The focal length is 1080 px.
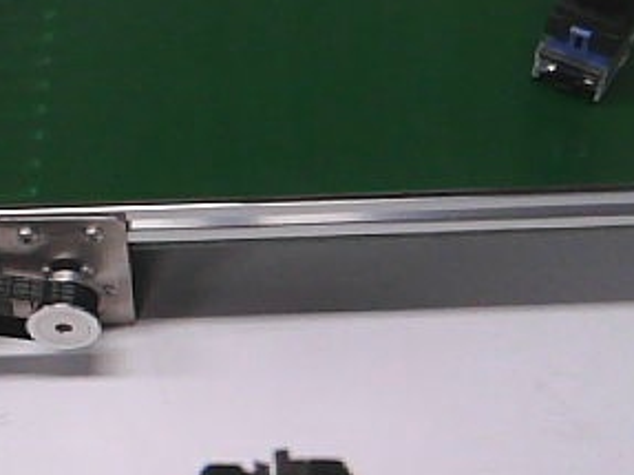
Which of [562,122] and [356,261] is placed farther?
[356,261]

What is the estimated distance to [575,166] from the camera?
0.416 metres

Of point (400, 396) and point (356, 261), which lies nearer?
point (400, 396)

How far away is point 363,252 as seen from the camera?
478mm

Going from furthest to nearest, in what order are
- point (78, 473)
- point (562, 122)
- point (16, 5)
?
point (16, 5) → point (562, 122) → point (78, 473)

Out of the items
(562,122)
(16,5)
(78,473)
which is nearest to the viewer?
(78,473)

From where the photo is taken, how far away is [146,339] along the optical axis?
44.5 cm

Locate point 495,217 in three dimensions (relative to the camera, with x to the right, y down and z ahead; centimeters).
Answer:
(6.8, -0.7, 41.5)

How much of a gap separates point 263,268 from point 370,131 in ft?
0.272

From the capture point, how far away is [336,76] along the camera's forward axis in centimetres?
44.7

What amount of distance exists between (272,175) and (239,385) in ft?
0.285

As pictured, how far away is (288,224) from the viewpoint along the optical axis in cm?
40.6

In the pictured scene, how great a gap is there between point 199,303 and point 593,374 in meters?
0.164

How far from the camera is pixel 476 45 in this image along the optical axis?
18.13 inches

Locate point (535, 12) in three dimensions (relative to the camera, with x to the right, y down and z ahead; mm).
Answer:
(93, -96, 475)

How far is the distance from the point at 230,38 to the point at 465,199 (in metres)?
0.126

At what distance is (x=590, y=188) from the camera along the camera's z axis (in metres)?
0.411

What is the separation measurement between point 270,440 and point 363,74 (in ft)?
0.502

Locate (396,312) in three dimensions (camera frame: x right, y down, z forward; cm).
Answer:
(3.4, 3.2, 45.8)

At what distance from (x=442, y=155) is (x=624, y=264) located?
0.113 metres

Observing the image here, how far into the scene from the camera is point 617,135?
0.428 m

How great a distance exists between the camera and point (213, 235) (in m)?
0.410

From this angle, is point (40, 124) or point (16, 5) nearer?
point (40, 124)
